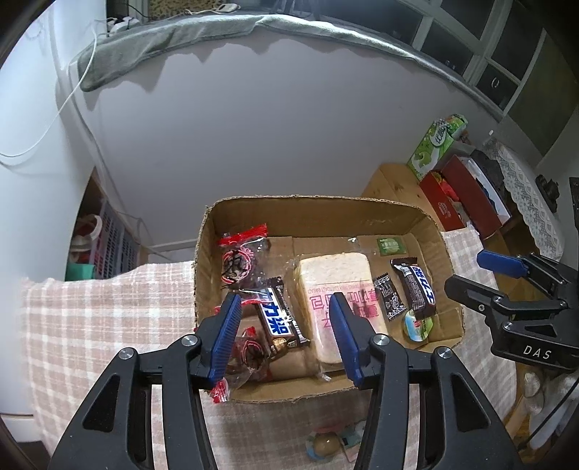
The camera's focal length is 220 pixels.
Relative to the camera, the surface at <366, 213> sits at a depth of 0.240 meters.
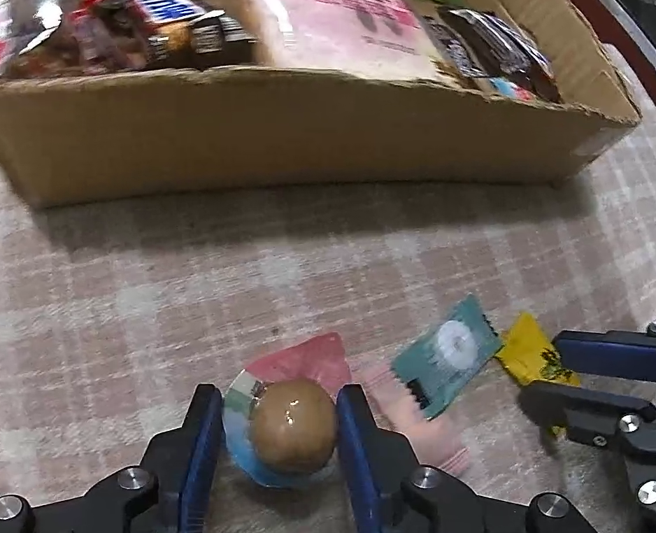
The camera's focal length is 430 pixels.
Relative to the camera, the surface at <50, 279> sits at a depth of 0.119 meters.
